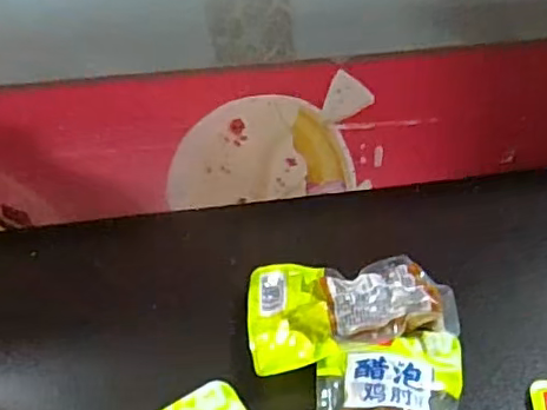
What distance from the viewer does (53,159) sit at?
455mm

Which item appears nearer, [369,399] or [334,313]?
[369,399]

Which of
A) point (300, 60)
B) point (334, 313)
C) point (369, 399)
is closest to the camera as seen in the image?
point (369, 399)

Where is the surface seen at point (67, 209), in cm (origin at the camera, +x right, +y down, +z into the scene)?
(-14.0, 0.5, 47.8)

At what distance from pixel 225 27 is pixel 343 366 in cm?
19.5

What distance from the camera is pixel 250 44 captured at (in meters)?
0.389

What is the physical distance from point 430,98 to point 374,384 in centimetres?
20.6

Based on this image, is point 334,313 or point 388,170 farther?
point 388,170

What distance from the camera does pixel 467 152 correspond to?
0.478 m

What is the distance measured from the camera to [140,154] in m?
0.454

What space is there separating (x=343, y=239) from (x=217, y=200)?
239 mm

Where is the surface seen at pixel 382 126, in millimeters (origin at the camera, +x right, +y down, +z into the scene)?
(75, -52, 454)

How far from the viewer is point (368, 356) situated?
355mm

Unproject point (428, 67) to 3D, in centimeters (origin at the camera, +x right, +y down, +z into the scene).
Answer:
(10.1, -8.7, 43.5)

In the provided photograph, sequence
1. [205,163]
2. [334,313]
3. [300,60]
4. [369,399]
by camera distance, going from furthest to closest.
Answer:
[205,163]
[300,60]
[334,313]
[369,399]

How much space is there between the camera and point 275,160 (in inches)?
18.21

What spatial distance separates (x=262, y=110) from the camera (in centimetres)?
43.6

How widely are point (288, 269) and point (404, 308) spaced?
7.9 cm

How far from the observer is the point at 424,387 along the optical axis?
0.341 metres

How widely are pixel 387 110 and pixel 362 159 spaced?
1.63 inches

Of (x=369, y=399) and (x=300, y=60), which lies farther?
(x=300, y=60)

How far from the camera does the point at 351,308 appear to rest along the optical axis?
1.214 ft

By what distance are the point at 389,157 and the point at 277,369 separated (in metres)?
0.189
